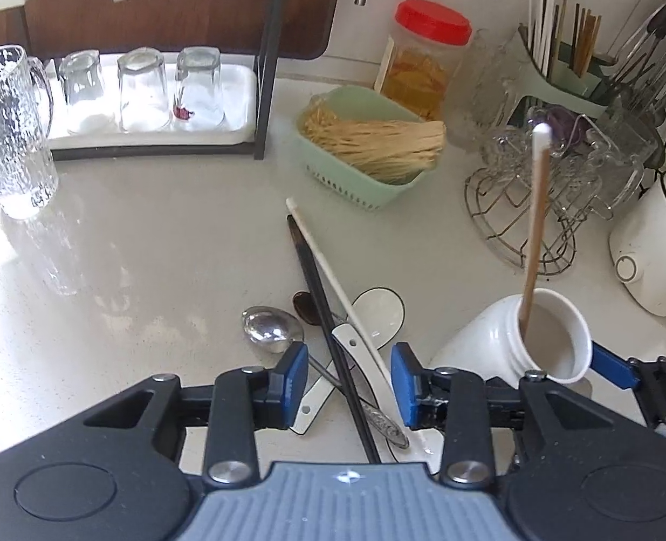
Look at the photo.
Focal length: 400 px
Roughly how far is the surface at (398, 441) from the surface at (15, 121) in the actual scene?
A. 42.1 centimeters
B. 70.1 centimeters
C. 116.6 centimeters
A.
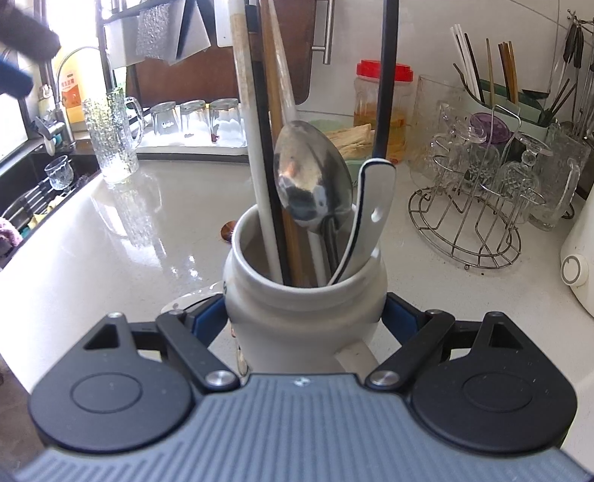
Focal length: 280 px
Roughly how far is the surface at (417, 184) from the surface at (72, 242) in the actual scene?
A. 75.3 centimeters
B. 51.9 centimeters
B.
